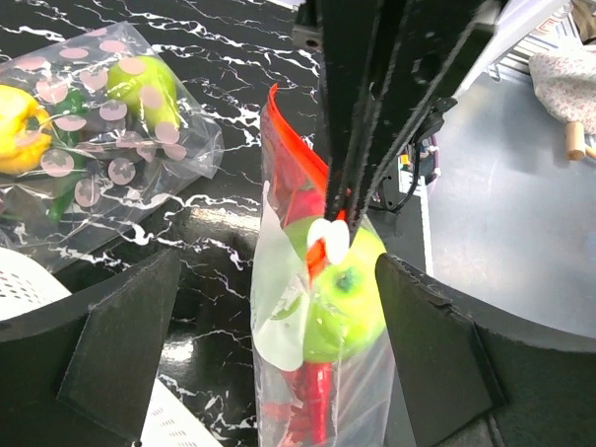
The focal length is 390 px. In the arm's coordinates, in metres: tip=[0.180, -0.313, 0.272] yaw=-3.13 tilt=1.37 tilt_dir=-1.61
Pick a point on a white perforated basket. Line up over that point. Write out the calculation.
White perforated basket: pixel (8, 284)
Going straight down, the gripper lands at: (205, 356)
Error right in the image ≈ -0.167 m
Error up in the image ≈ 0.038 m
Image right, in the arm's axes = (cos(yaw), sin(yaw)) = (cos(-3.13), sin(-3.13)) = (-1.000, -0.012)
Image up, in the arm's axes = (-sin(yaw), cos(yaw)) = (0.012, -1.000)
Move = error right × image right + error up × image up = -0.167 × (-1.000, -0.012) + 0.038 × (0.012, -1.000) = (0.167, -0.036) m
New position = tip + move = (0.180, -0.313) + (0.167, -0.036) = (0.347, -0.349) m
Length of the move = √(0.167² + (-0.036)²) = 0.171 m
Lined up before moving (within 0.02 m)? 0.171 ≥ 0.02, so no
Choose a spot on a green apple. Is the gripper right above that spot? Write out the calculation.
Green apple: pixel (141, 81)
Going straight down, the gripper lands at: (205, 356)
Error right in the image ≈ -0.101 m
Error up in the image ≈ 0.252 m
Image right, in the arm's axes = (cos(yaw), sin(yaw)) = (cos(-3.13), sin(-3.13)) = (-1.000, -0.012)
Image up, in the arm's axes = (-sin(yaw), cos(yaw)) = (0.012, -1.000)
Move = error right × image right + error up × image up = -0.101 × (-1.000, -0.012) + 0.252 × (0.012, -1.000) = (0.104, -0.251) m
New position = tip + move = (0.180, -0.313) + (0.104, -0.251) = (0.284, -0.564) m
Length of the move = √(0.104² + (-0.251)²) = 0.272 m
Lined up (within 0.02 m)? 0.272 ≥ 0.02, so no
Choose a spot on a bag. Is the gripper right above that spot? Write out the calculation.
Bag: pixel (87, 131)
Going straight down, the gripper lands at: (205, 356)
Error right in the image ≈ -0.138 m
Error up in the image ≈ 0.185 m
Image right, in the arm's axes = (cos(yaw), sin(yaw)) = (cos(-3.13), sin(-3.13)) = (-1.000, -0.012)
Image up, in the arm's axes = (-sin(yaw), cos(yaw)) = (0.012, -1.000)
Move = error right × image right + error up × image up = -0.138 × (-1.000, -0.012) + 0.185 × (0.012, -1.000) = (0.140, -0.183) m
New position = tip + move = (0.180, -0.313) + (0.140, -0.183) = (0.320, -0.496) m
Length of the move = √(0.140² + (-0.183)²) = 0.230 m
Lined up (within 0.02 m)? 0.230 ≥ 0.02, so no
